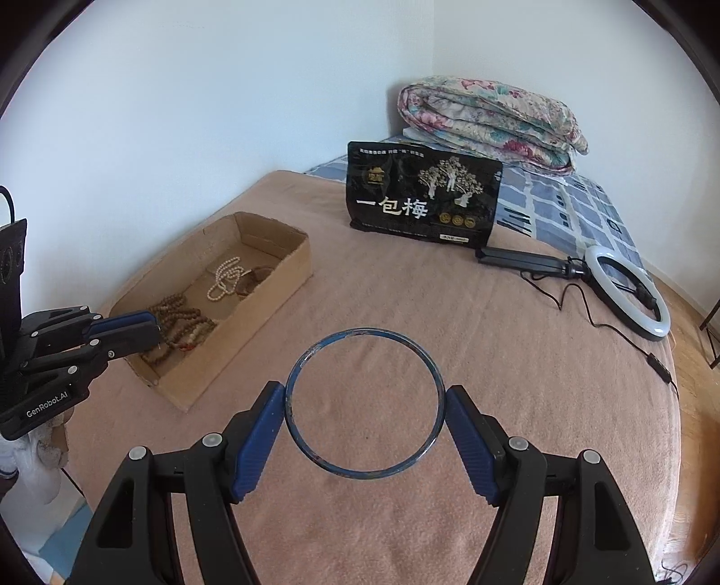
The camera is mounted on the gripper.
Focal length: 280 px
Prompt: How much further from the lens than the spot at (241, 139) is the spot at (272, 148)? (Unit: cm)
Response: 8.5

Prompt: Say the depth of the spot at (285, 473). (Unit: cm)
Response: 20.7

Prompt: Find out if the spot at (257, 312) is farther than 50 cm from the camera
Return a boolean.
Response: false

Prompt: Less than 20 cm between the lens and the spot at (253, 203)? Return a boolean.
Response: false

